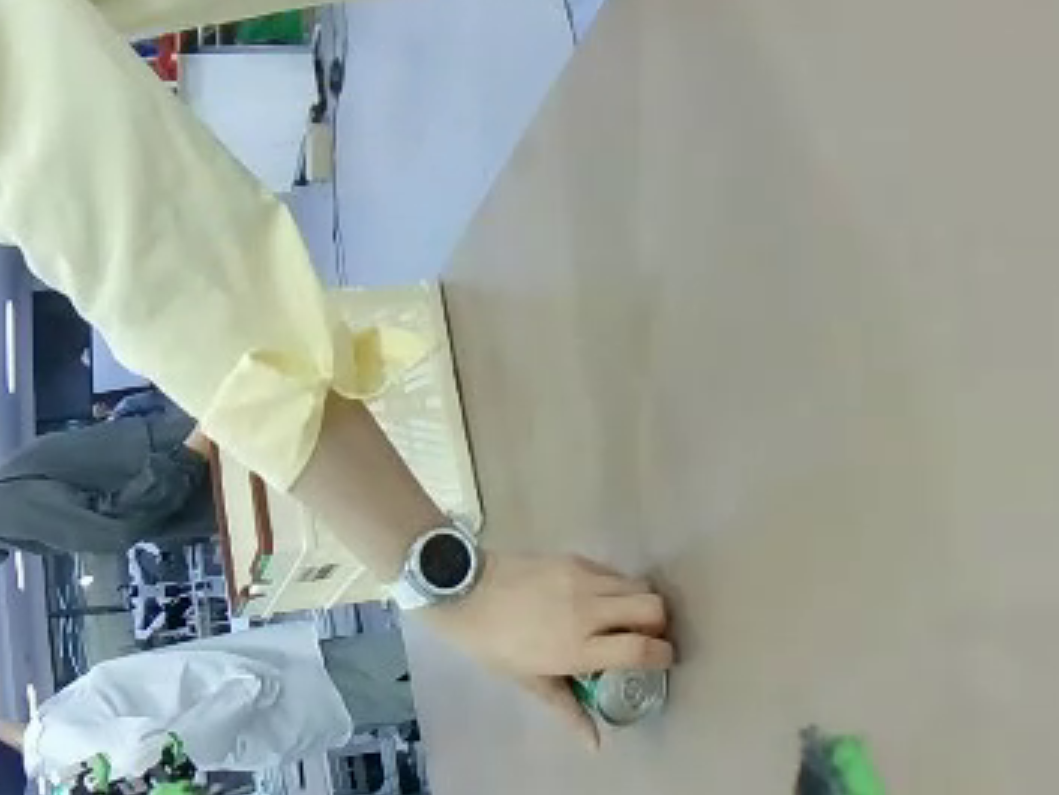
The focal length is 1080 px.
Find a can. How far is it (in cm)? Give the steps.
Pixel: (622, 697)
Endpoints: (580, 699), (664, 699)
Size in the image = 664 - 580 = 84 px
Actual size: about 5.7 cm
Distance from the camera = focal length * actual size / size in the image = 1080 * 5.7 / 84 = 73.3 cm
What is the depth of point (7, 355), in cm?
489.8
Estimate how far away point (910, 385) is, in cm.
44.3
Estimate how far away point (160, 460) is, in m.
2.102
